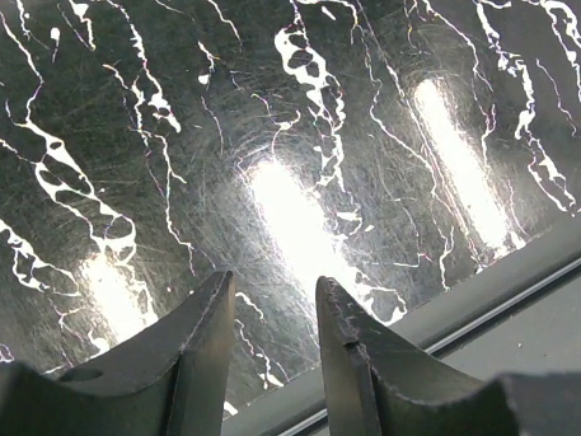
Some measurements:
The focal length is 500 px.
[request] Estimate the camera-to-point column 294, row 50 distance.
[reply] 0.315 meters
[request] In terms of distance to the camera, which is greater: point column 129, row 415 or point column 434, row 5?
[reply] point column 434, row 5
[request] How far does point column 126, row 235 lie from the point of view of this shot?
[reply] 0.300 meters
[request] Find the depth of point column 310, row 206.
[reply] 0.320 meters
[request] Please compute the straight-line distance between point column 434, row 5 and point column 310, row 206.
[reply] 0.158 meters
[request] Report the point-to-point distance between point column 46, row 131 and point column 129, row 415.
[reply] 0.284 meters
